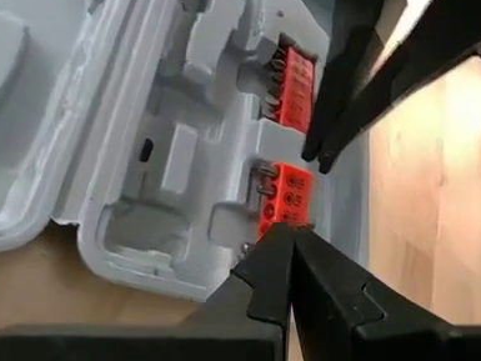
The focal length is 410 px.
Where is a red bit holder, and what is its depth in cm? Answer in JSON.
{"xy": [286, 180], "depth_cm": 17.2}
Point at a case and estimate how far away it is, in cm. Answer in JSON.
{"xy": [59, 79], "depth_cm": 15.3}
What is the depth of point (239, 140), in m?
0.18
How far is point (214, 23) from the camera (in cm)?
18.5
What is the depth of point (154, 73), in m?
0.15
